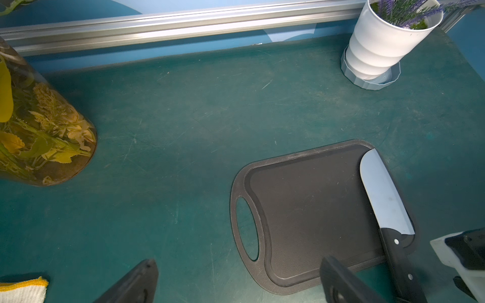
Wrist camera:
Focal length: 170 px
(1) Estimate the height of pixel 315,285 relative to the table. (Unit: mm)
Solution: 0 mm
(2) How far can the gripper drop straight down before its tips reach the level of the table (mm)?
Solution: 190 mm
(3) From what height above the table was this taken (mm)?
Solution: 296 mm
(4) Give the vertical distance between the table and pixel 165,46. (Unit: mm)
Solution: 16 mm
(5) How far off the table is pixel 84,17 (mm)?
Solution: 68 mm
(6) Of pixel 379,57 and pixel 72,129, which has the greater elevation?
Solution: Pixel 379,57
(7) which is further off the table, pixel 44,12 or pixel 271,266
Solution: Pixel 44,12
